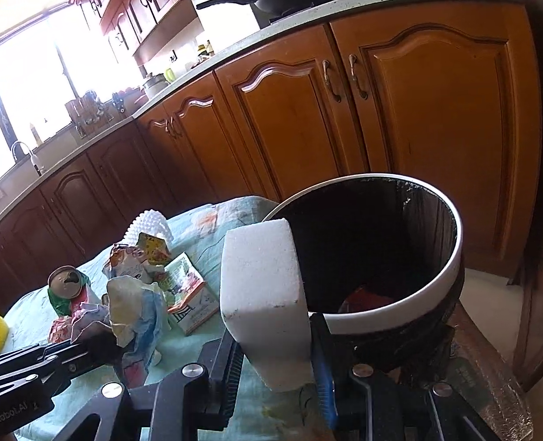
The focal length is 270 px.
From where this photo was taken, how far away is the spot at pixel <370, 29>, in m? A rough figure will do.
Along the camera's viewing axis, the spot at pixel <370, 29> is 0.43 m out.
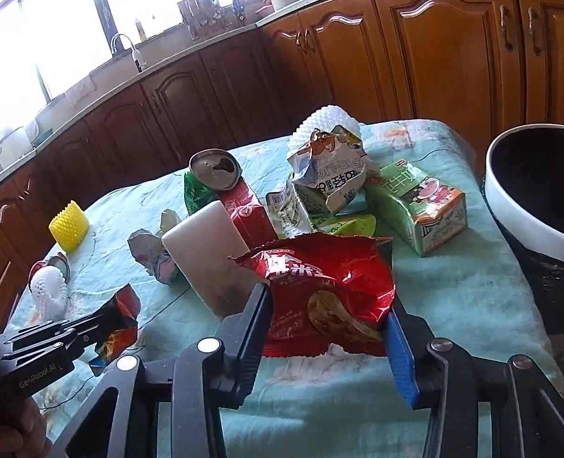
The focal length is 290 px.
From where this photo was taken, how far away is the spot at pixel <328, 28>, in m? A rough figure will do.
Along the camera's viewing axis, the spot at pixel <328, 28> is 0.84 m out.
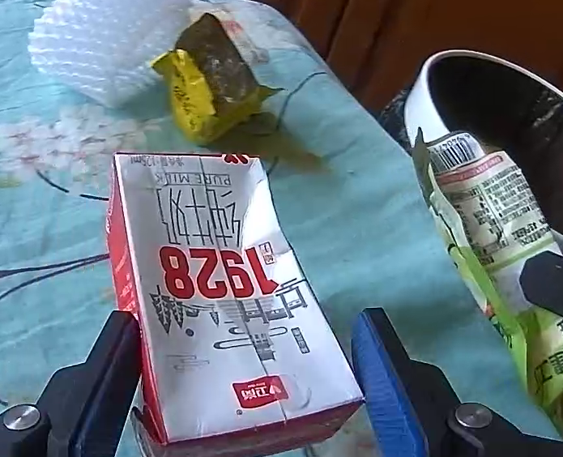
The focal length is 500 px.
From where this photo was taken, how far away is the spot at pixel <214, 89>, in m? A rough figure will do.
Along the camera's viewing axis, the spot at pixel <214, 89> is 0.22 m out.
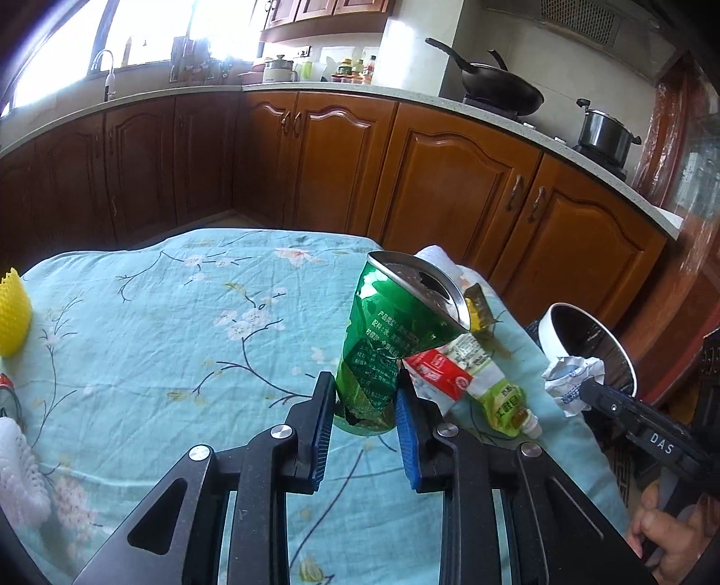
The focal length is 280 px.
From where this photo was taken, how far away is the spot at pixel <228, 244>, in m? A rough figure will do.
Along the camera's viewing axis, the spot at pixel <228, 244> is 0.37 m out.
